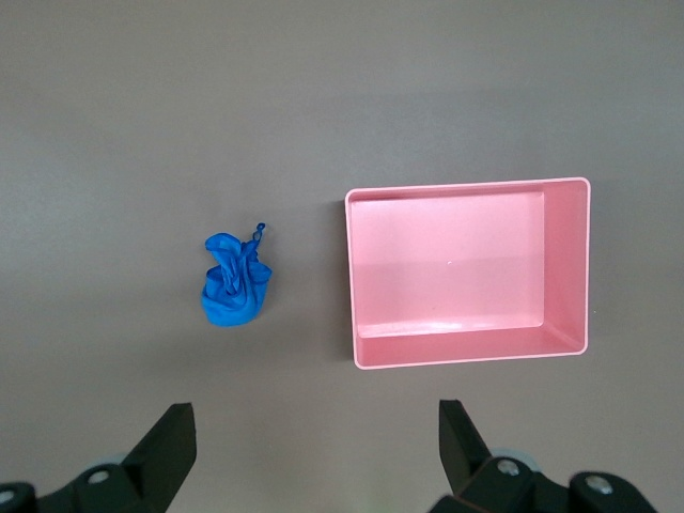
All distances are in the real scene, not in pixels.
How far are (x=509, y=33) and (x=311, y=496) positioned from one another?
0.794 metres

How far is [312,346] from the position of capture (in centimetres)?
65.8

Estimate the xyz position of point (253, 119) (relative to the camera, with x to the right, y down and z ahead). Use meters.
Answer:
(-0.134, -0.205, 0.608)

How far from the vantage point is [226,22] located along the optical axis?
58.9 centimetres

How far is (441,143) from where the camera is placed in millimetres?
618

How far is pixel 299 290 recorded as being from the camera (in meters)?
0.646

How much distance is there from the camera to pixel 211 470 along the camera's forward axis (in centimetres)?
68.3

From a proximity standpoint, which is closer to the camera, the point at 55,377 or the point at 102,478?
the point at 102,478

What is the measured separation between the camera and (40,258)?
629mm

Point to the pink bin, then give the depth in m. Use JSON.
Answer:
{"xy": [566, 268], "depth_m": 0.593}

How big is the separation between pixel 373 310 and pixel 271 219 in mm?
211

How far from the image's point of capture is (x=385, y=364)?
1.866 feet

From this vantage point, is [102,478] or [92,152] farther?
[92,152]

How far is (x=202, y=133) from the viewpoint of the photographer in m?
0.609

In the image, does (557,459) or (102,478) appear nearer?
(102,478)

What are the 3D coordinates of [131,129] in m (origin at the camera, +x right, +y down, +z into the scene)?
(-0.314, -0.190, 0.606)

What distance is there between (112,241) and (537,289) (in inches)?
26.14

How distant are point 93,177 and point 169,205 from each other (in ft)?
0.390
